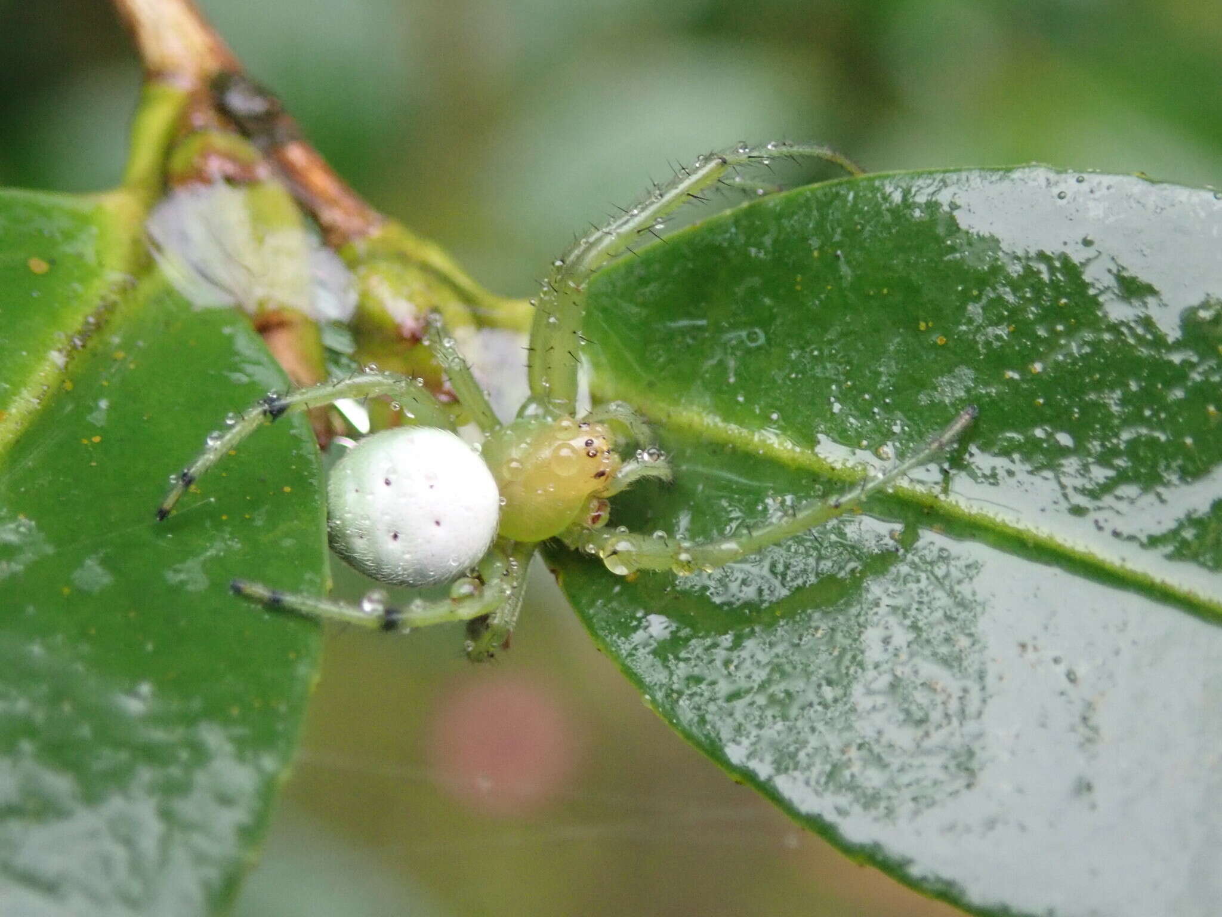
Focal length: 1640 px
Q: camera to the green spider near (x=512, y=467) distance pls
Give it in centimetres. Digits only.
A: 4.1
